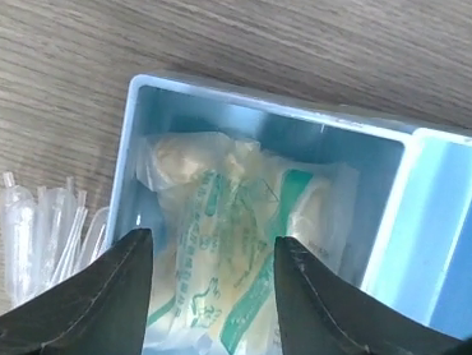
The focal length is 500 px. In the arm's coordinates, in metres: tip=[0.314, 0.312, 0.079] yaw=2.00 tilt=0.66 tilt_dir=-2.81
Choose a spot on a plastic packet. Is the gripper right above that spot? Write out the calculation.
Plastic packet: at (231, 196)
Where the gripper would land: (207, 231)
Gap right in the picture ≈ 0.009 m
Gap up in the picture ≈ 0.011 m
Picture right, in the arm's axes = (cos(yaw), sin(yaw)) = (cos(2.00), sin(2.00)) = (-0.416, 0.909)
Picture up, in the arm's axes = (-sin(yaw), cos(yaw)) = (-0.909, -0.416)
Move = gap right × picture right + gap up × picture up = 0.009 × (-0.416, 0.909) + 0.011 × (-0.909, -0.416) = (-0.014, 0.004) m
New position = tip + move = (0.314, 0.312) + (-0.014, 0.004) = (0.300, 0.316) m
Distance to move = √((-0.014)² + 0.004²) = 0.015 m
Lined up (within 0.02 m)? 0.015 < 0.02, so yes
